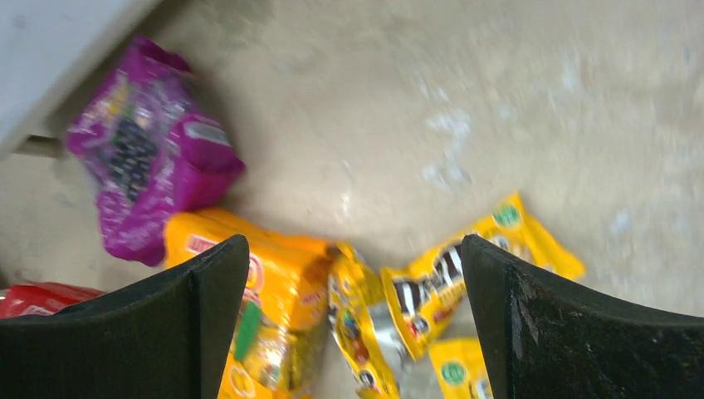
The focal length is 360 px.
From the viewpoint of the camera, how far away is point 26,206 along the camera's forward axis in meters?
0.468

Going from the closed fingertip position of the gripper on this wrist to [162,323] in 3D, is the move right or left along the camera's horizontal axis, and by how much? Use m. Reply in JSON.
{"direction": "left", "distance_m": 0.044}

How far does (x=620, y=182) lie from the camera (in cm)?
22.4

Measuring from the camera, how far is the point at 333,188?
29.9cm

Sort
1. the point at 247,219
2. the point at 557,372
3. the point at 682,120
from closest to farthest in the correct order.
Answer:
1. the point at 557,372
2. the point at 682,120
3. the point at 247,219

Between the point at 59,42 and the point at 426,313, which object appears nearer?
the point at 426,313

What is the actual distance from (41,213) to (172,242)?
1.041 feet

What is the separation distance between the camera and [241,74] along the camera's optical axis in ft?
1.100

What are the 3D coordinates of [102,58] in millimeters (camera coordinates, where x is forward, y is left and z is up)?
(368, 265, 152)

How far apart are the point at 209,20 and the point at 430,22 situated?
0.220 meters

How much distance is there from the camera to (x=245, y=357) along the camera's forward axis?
26.6 cm

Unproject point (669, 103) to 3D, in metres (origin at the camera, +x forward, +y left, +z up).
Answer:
(0.215, -0.187, 0.061)

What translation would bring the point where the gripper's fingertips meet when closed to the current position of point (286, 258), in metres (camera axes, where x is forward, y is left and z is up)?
(0.095, 0.047, -0.021)

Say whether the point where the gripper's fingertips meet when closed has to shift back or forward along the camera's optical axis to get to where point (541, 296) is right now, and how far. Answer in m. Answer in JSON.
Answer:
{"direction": "back", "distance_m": 0.065}

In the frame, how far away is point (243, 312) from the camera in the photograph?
263 mm

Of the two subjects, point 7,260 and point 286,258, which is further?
point 7,260

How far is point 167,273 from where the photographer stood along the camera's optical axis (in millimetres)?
101

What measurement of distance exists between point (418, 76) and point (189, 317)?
0.235 metres

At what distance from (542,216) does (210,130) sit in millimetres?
261

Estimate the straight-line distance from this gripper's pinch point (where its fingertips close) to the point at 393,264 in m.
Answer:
0.137

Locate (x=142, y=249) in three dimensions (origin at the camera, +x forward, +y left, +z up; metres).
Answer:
(0.313, 0.189, -0.039)

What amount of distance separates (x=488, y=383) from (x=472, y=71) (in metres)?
0.215

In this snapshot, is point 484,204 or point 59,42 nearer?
point 484,204

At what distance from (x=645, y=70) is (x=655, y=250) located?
0.111 meters

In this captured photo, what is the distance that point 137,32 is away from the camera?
0.383 m

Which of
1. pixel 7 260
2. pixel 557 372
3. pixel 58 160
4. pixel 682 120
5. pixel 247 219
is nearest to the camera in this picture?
pixel 557 372

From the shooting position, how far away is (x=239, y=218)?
1.048 ft
